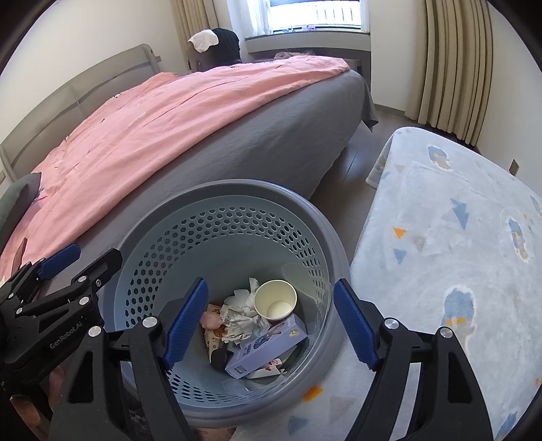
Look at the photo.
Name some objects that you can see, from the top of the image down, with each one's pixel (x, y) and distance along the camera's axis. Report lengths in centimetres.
1. white paper cup: [274, 300]; 33.8 cm
2. purple cardboard box: [288, 333]; 28.9 cm

